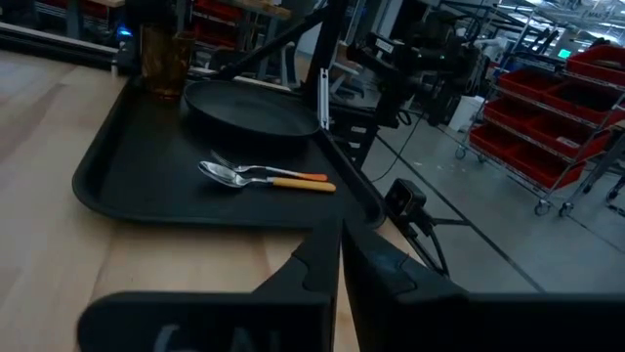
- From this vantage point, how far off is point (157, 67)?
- around 0.544 meters
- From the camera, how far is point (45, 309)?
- around 0.206 meters
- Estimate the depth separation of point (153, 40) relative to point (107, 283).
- around 0.286 meters
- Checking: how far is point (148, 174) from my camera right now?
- around 0.365 meters
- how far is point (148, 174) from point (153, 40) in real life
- around 0.284 meters
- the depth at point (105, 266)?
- around 0.247 meters
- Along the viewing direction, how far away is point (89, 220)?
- around 0.281 meters
